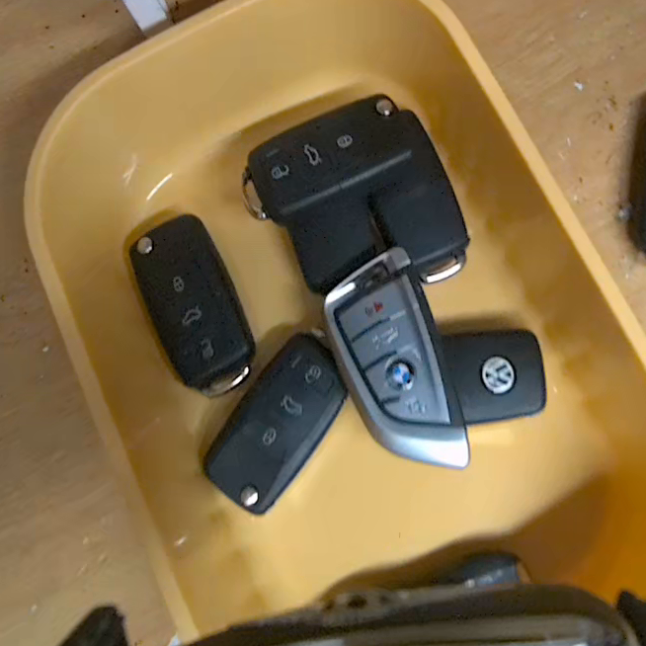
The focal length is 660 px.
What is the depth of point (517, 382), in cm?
25.3
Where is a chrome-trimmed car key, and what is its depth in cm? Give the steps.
Position in the image: (378, 319)
Edge pixels: (346, 382), (439, 354)
Apparent size = √((439 − 346)² + (382 − 354)²) = 97 px
True size ≈ 3.5 cm
Distance from the camera = focal length × true size ÷ apparent size = 660 × 3.5 ÷ 97 = 23.8 cm
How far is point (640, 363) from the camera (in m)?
0.212
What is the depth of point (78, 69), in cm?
30.8
